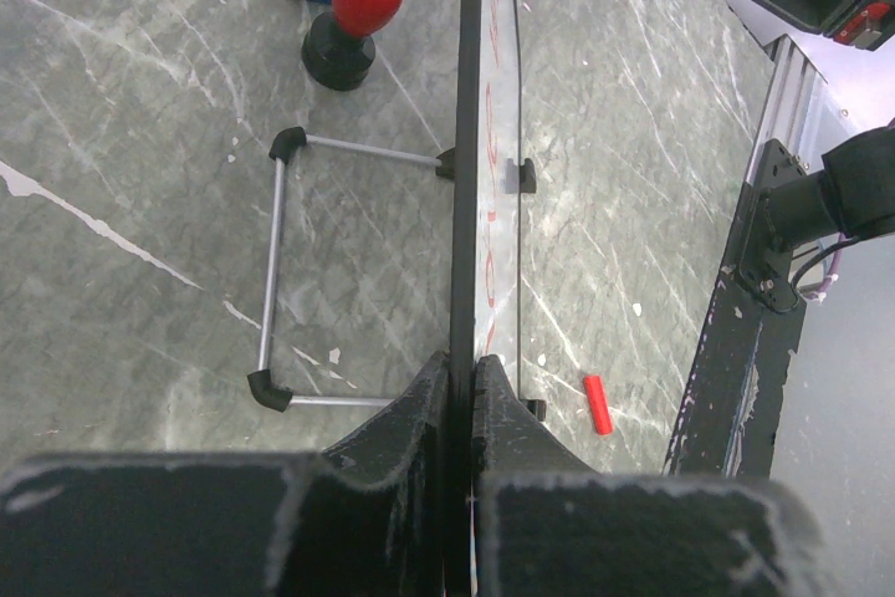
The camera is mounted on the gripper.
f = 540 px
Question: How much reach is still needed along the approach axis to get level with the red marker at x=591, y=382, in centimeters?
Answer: 11.4

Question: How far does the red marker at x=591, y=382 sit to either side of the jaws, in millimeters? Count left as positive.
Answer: -76

